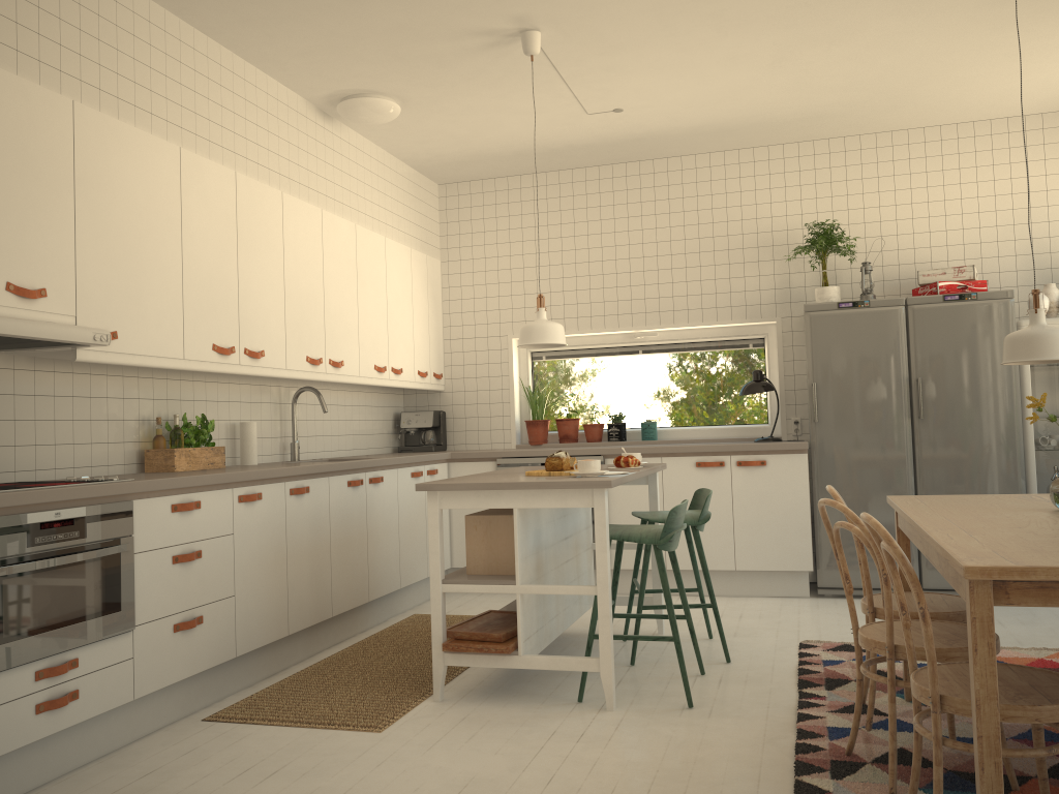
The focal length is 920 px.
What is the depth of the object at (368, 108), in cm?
508.0
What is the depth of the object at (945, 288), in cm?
551.3
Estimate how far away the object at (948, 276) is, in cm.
552.0
